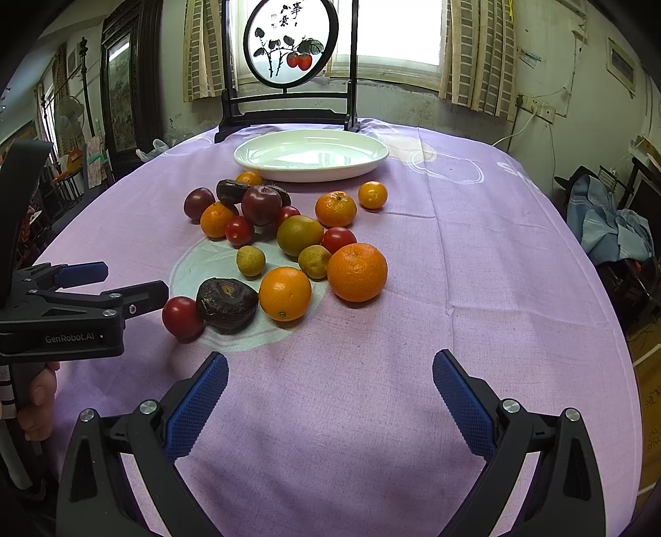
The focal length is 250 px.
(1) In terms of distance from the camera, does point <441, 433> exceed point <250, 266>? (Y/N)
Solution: N
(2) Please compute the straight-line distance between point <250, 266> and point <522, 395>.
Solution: 23.4 centimeters
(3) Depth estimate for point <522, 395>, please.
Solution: 13.0 centimeters
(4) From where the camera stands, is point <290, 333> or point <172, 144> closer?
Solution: Point <290, 333>
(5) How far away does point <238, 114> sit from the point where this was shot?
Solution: 58.2 centimeters
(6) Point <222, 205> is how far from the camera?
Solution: 24.0 centimeters
